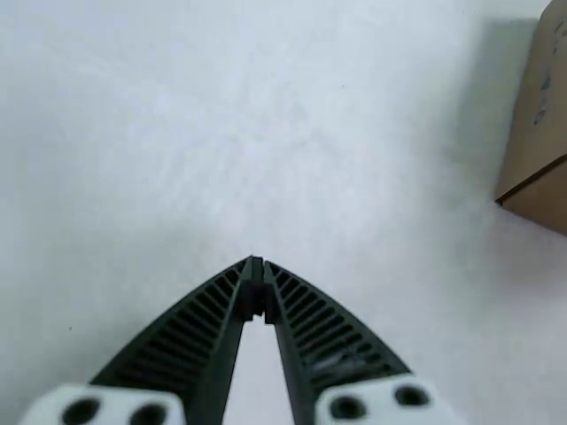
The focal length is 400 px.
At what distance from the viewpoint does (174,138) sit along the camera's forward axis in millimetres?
195

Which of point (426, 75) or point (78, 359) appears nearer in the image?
point (78, 359)

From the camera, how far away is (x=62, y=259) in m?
0.165

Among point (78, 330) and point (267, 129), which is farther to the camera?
point (267, 129)

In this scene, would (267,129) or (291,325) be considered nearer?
(291,325)

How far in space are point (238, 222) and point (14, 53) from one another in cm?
14.8

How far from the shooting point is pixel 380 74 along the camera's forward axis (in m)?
0.231

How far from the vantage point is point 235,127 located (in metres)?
0.202

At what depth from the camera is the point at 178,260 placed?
0.171 meters

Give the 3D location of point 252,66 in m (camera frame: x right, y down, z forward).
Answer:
(-0.017, -0.080, 0.220)

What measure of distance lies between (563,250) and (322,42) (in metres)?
0.170

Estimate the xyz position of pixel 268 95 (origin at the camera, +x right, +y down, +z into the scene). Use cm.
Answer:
(-0.8, -6.3, 21.4)

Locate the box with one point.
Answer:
[540,133]

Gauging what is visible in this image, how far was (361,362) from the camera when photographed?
8.6cm

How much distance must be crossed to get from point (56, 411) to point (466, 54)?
271 mm

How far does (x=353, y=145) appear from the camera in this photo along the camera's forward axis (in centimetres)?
20.7

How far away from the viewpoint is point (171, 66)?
0.213 metres
